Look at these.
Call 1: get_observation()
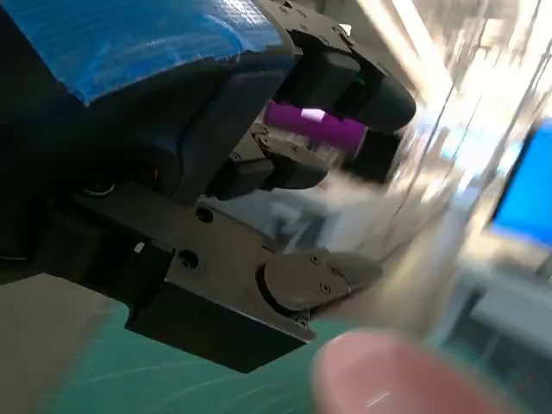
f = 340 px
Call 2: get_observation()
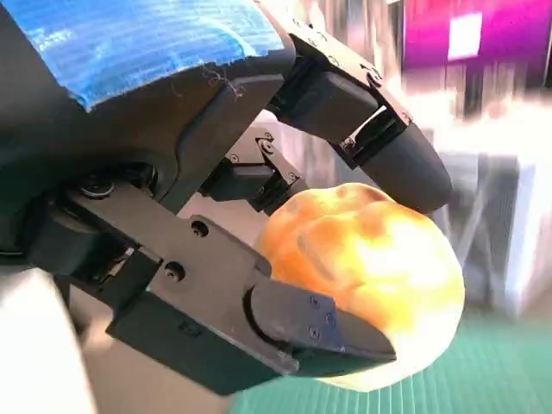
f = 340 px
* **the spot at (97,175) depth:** 6 centimetres
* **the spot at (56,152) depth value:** 5 centimetres
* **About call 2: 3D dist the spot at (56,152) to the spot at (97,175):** 1 centimetre
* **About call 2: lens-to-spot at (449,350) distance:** 38 centimetres
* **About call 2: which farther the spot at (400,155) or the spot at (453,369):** the spot at (453,369)
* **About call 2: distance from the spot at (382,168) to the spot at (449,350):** 34 centimetres
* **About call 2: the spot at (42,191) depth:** 6 centimetres
